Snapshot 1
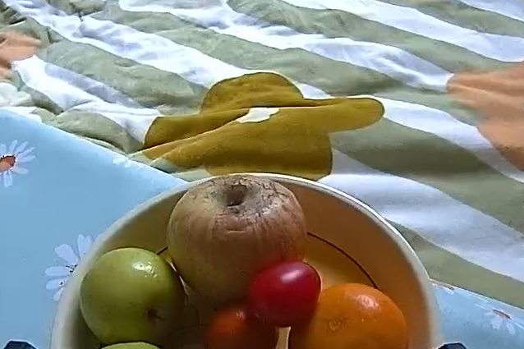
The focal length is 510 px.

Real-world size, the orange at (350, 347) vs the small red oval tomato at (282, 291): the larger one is the orange.
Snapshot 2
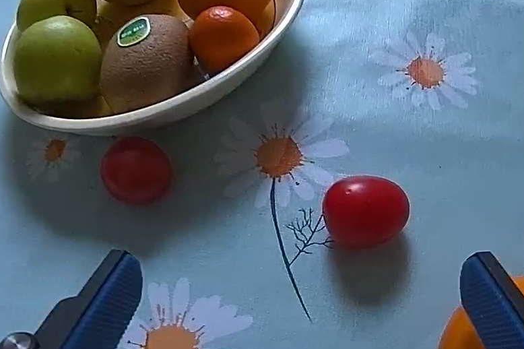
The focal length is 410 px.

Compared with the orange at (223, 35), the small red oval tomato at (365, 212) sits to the right in the photo.
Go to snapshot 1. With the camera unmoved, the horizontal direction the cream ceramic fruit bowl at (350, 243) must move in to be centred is left.
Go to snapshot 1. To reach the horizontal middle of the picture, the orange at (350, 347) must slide left.
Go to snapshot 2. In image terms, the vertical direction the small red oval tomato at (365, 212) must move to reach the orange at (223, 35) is up.
